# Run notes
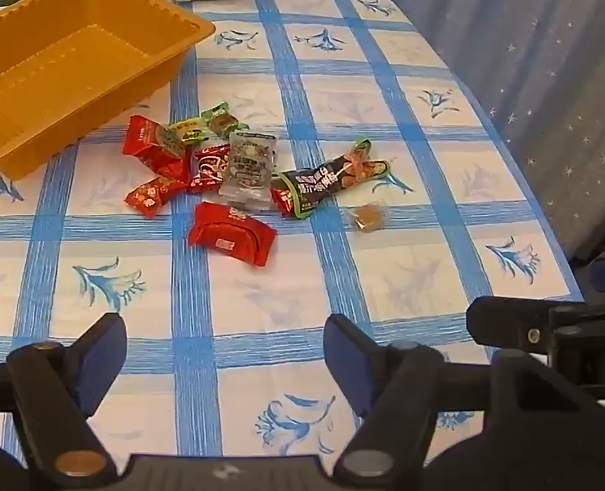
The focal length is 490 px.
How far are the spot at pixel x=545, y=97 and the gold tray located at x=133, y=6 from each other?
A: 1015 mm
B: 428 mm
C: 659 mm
A
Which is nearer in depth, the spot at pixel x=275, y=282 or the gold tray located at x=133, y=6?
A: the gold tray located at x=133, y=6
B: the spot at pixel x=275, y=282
B
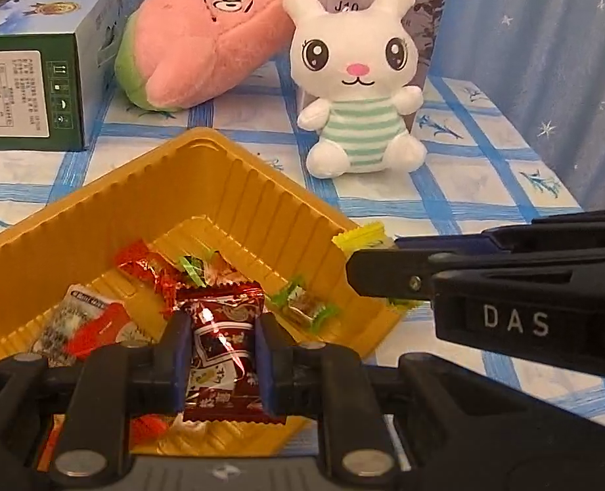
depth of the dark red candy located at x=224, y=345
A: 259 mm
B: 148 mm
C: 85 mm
B
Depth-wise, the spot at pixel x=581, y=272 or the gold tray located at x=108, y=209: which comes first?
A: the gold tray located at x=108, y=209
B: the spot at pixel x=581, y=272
B
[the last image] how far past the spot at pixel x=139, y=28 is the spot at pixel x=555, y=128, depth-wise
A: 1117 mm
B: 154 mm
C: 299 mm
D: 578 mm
C
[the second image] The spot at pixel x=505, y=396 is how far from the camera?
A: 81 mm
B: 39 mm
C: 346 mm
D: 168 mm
A
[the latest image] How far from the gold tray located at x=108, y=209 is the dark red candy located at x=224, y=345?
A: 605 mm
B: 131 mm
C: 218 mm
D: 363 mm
C
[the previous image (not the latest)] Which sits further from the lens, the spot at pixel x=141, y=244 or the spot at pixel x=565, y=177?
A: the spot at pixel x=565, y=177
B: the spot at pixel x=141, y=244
A
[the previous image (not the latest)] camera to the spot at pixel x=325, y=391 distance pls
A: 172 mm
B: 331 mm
B
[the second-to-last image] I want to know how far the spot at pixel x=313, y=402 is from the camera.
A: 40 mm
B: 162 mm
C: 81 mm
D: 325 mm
D
